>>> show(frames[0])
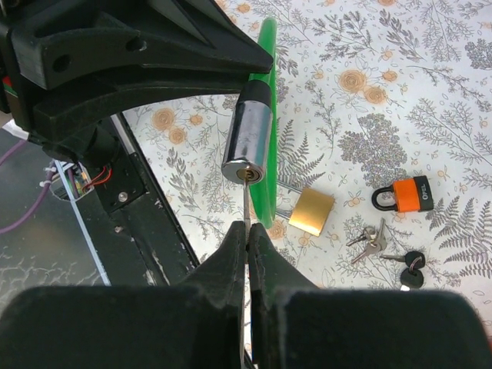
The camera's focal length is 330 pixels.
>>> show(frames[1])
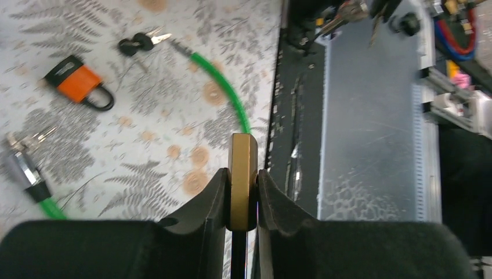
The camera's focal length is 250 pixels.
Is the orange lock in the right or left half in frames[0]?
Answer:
right
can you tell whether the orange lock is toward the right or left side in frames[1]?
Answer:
left
